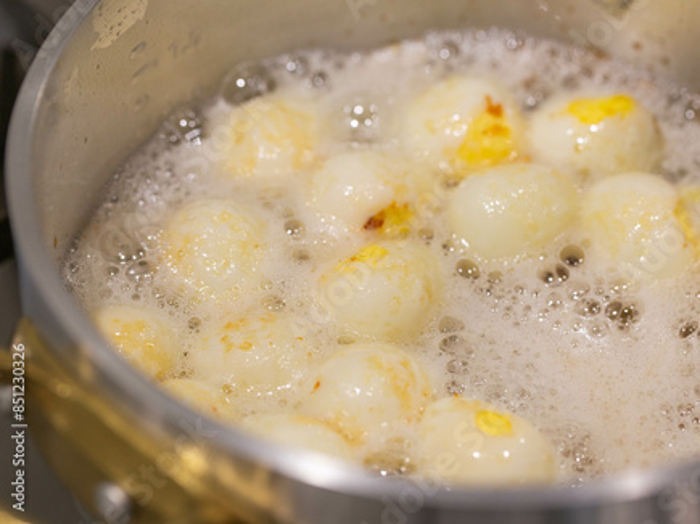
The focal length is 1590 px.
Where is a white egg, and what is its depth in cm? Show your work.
Location: (481, 446)
Opposite edges: (417, 431), (554, 462)
Size in the image = sqrt((554 - 417)^2 + (462 - 431)^2) = 140 px
Real size: about 3.0 cm
Distance from the camera = focal length * real size / size in the image = 1590 * 3.0 / 140 = 34.1 cm
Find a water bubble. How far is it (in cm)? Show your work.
Location: (247, 82)
Opposite edges: (221, 92), (271, 74)
Size in the image = sqrt((271 - 221)^2 + (92 - 74)^2) = 53 px
Real size: about 1.5 cm
Distance from the camera = focal length * real size / size in the image = 1590 * 1.5 / 53 = 45.0 cm
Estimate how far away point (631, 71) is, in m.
0.454
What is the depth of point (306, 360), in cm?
37.4
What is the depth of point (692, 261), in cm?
39.9
